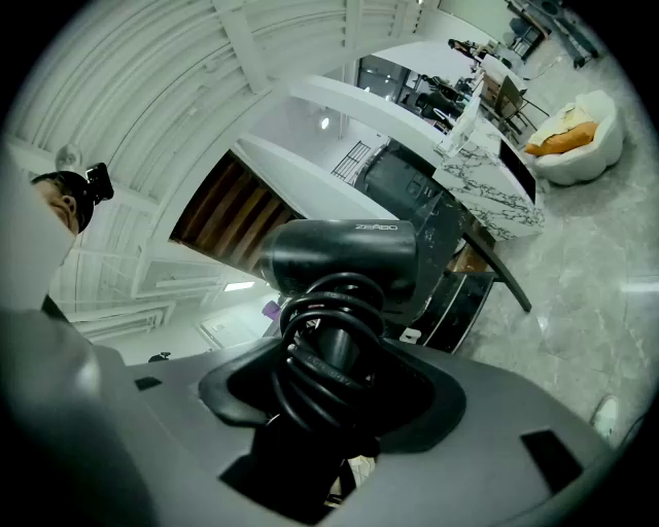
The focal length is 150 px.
Operator: Not the pixel distance, the real one: how far is the dryer @ (x=340, y=257) from the point at (x=217, y=133)? I need it in centimeters. Format: JSON
Robot: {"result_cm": 188}
Operator: Report the depth value at the point at (x=343, y=301). I need it in centimeters. Format: JSON
Robot: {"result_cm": 9}
Operator: Give me the depth of the point at (x=417, y=207). I need it in centimeters. Format: JSON
Robot: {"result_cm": 121}
